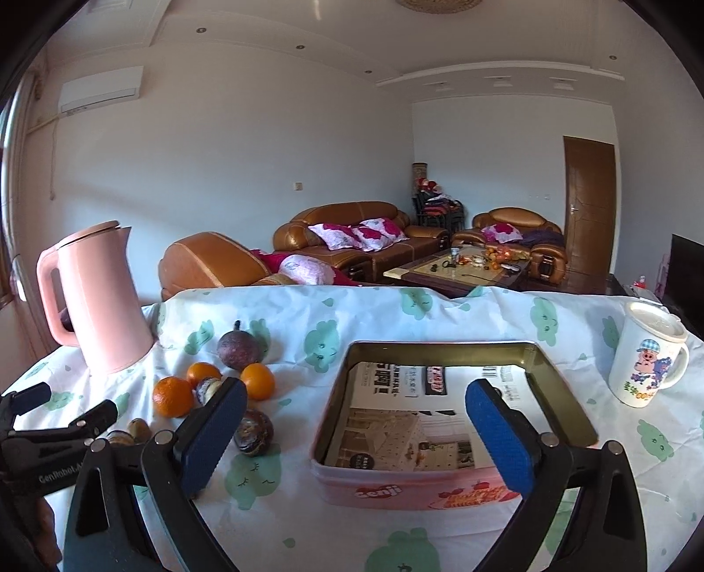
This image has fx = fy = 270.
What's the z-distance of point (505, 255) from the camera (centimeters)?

~186.8 cm.

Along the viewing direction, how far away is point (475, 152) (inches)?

~139.8 in.

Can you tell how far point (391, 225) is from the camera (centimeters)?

~315.9 cm.

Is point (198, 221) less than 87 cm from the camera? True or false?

False.

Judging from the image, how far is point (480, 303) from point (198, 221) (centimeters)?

~242.6 cm.

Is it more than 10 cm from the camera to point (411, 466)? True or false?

True.

